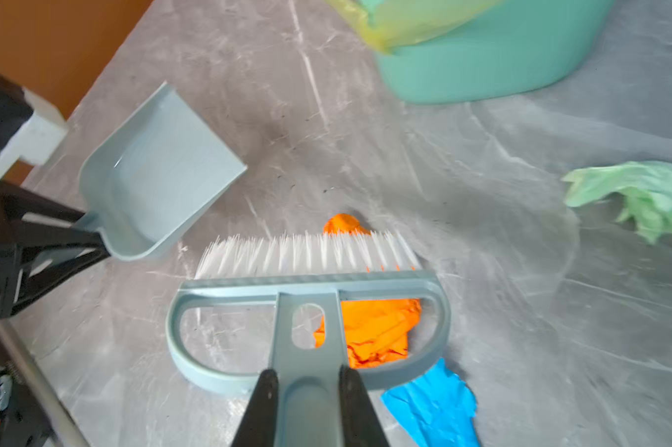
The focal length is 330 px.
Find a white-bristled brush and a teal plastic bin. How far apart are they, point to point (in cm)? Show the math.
White-bristled brush: pixel (292, 253), depth ≈ 13.5 cm
Teal plastic bin: pixel (523, 43), depth ≈ 25.1 cm
Difference across the image ≈ 21.2 cm
Depth difference = 25.1 - 13.5 = 11.6 cm
Distance = √(difference across the image² + depth difference²) = √(21.2² + 11.6²) = 24.2 cm
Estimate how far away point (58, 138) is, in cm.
19.7
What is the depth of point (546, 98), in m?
0.298
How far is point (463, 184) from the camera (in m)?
0.296
